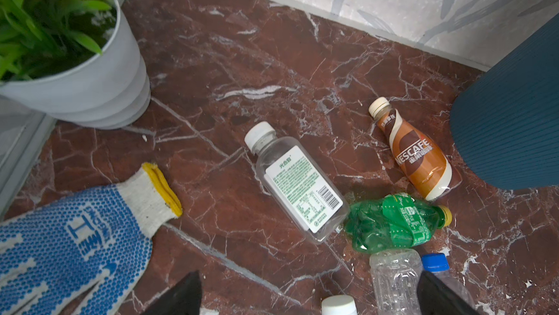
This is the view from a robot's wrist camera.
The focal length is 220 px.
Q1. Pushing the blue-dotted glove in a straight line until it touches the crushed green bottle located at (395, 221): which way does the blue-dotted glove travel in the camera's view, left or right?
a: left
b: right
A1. b

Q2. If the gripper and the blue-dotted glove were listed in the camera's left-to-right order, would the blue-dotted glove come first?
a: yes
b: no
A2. a

